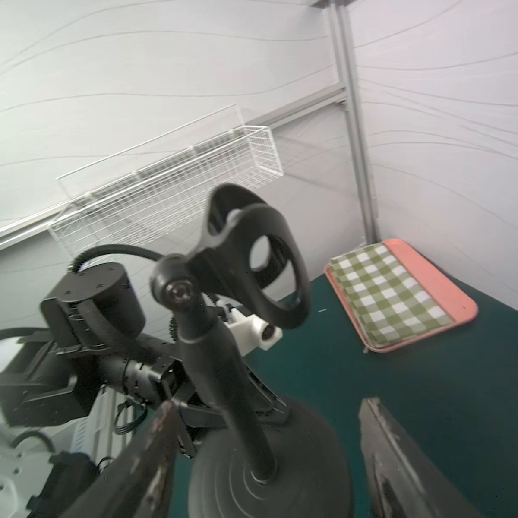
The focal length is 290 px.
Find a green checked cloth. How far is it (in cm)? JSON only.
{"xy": [397, 311], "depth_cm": 60.2}
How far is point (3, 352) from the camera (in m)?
0.28
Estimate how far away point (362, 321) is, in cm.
61.2
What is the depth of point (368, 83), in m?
0.62
